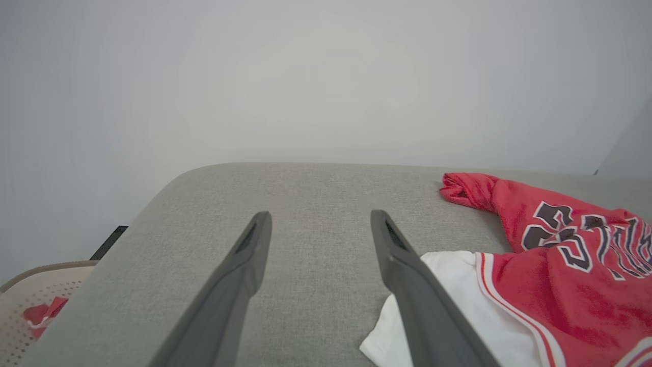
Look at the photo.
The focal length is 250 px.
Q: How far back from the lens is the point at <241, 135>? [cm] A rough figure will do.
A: 53 centimeters
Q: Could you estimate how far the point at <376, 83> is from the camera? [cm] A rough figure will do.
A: 48 centimeters
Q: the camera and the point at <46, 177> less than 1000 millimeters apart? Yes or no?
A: yes
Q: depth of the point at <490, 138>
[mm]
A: 563 millimeters
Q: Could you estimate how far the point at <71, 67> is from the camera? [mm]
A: 433 millimeters
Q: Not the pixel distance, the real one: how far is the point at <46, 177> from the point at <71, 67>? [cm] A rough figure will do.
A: 28 centimeters
